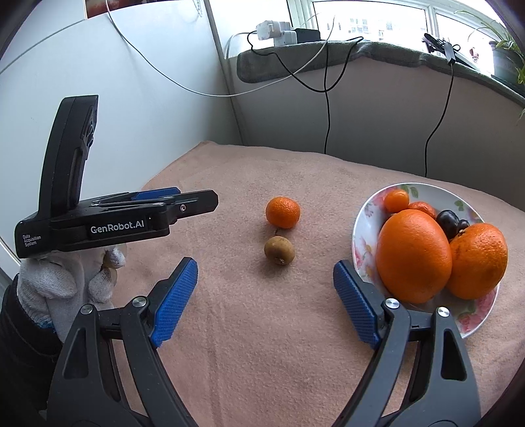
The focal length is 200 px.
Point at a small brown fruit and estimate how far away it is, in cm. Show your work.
Position in the image: (279, 251)
Edge pixels: (266, 242), (293, 258)
Apparent span = sqrt((293 - 266)^2 + (258 - 242)^2) = 31 px
Real span: about 3.0 cm
Depth = focal length * real span / apparent span = 200 * 3.0 / 31 = 19.4 cm
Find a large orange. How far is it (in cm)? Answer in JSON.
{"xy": [412, 254], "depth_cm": 10.6}
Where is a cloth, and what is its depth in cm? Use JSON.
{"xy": [265, 347], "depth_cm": 13.4}
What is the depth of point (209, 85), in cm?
42.5
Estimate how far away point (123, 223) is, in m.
0.10
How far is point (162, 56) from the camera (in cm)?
29.2
